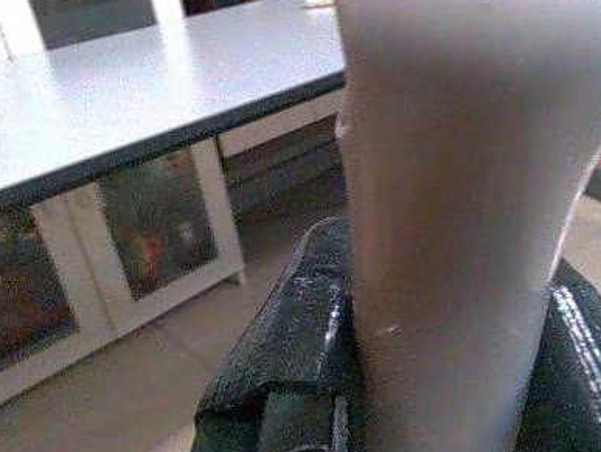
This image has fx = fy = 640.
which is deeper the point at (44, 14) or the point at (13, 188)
point at (44, 14)
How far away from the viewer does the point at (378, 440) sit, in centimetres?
7.2
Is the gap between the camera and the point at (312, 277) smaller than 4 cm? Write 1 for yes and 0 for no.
0
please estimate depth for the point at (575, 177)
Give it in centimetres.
5.8
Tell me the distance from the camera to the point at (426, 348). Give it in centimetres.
6.1
